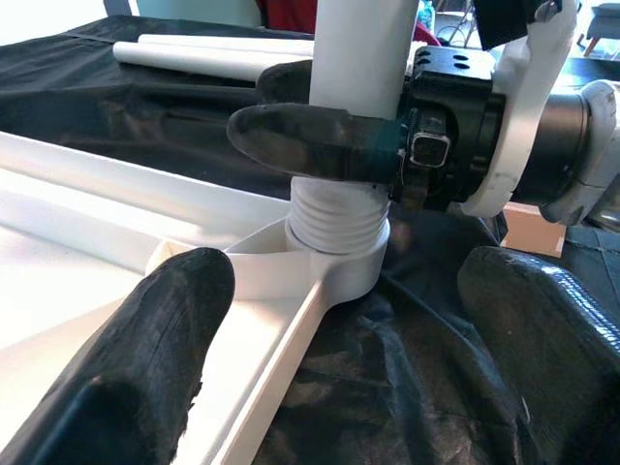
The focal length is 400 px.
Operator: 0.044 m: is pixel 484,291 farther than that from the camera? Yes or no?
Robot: Yes
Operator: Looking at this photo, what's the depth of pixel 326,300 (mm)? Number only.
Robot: 194
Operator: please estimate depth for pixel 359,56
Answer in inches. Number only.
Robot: 5.6
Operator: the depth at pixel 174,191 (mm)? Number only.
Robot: 241
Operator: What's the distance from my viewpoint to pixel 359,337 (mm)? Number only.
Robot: 187
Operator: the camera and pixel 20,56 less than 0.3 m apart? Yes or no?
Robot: No
